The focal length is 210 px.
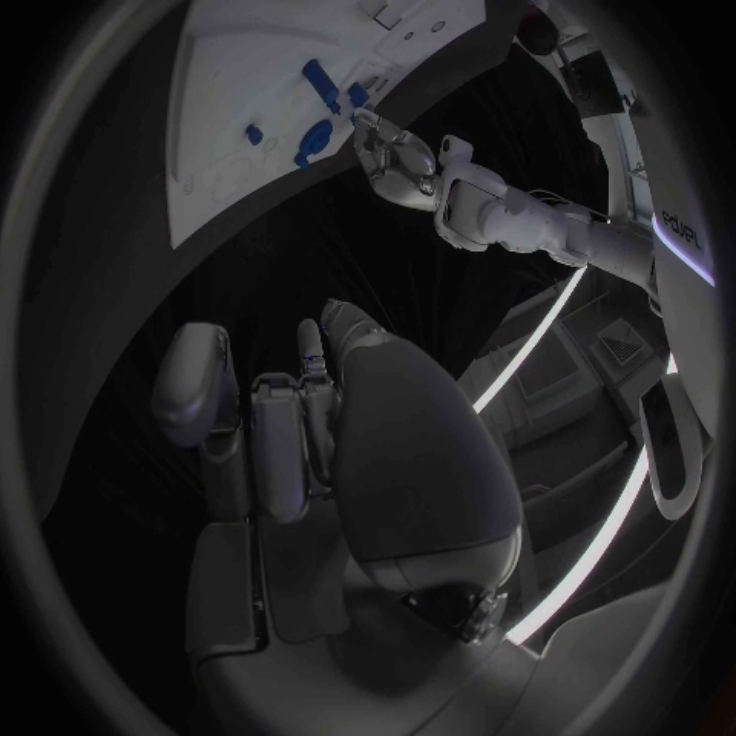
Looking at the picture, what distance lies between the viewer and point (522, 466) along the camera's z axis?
5.411 ft

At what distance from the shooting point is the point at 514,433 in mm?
1808

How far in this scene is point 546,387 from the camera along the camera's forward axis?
5.699ft

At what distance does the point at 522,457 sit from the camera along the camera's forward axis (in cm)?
168.4

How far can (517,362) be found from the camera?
1.467 m
